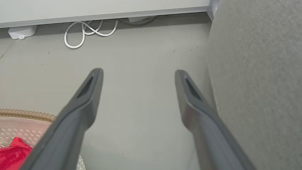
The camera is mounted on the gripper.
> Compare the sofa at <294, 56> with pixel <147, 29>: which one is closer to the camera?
The sofa at <294, 56>.
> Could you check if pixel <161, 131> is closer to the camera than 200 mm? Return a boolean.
False
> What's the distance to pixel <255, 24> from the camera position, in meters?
0.20 m.
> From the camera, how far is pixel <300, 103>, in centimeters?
14 cm.
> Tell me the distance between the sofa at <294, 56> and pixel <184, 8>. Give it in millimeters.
496 mm.
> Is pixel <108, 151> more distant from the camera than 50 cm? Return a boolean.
False
